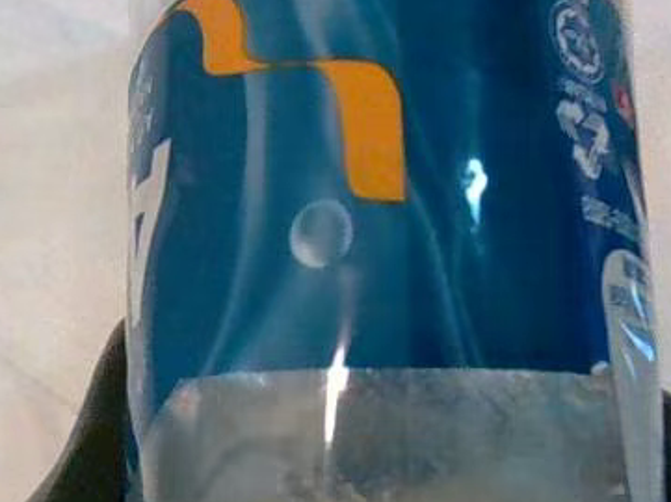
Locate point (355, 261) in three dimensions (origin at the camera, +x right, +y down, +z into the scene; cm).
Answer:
(0.2, 0.1, 6.3)

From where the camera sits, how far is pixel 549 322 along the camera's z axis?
66mm

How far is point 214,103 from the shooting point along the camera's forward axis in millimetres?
72

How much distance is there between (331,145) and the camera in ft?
0.218

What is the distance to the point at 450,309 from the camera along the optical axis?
0.063 m

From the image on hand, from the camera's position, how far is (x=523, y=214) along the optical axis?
0.068 metres

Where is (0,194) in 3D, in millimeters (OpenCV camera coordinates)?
(-76, -13, 171)

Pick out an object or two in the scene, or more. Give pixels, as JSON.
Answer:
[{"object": "clear plastic bottle", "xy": [381, 207]}]

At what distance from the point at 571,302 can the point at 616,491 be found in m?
0.017

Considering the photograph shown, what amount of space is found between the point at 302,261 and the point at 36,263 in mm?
111

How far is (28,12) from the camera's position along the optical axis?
0.210 meters

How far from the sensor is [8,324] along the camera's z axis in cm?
14.9

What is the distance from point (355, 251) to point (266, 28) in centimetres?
2.4

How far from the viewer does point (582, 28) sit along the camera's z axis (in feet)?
0.257
